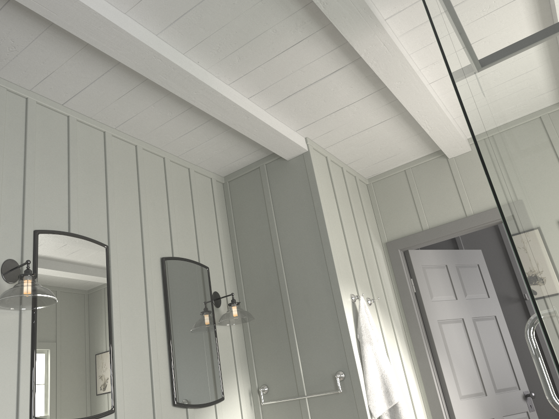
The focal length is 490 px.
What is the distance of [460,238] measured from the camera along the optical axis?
497 cm

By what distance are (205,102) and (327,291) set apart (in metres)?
1.36

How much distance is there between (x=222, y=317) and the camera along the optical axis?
297 cm

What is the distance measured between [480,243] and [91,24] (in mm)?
4115

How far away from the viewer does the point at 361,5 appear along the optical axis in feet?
7.21

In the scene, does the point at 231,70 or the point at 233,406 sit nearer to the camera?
the point at 231,70

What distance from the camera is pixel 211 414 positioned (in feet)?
9.05

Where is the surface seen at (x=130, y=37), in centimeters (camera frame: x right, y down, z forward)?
(-65, -76, 210)

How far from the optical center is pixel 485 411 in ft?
11.8

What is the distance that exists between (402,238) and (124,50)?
2585mm

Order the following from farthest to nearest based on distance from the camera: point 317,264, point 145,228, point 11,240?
point 317,264
point 145,228
point 11,240

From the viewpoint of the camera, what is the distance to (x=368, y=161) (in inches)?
154

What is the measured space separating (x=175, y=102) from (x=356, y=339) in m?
1.76

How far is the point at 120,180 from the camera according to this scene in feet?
9.14

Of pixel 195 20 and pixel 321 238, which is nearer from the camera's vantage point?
pixel 195 20

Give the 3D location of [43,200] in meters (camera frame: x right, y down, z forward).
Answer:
(-1.15, -0.04, 2.29)

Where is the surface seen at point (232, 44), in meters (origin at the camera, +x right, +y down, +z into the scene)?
(-0.23, -0.81, 2.40)

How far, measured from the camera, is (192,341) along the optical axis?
9.23 ft

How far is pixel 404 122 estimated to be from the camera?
3.43 metres

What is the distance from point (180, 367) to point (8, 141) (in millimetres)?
1471

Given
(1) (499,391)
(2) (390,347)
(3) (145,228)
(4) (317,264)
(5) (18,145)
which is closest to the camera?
(5) (18,145)

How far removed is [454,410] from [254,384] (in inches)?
57.2

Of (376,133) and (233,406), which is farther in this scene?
(376,133)
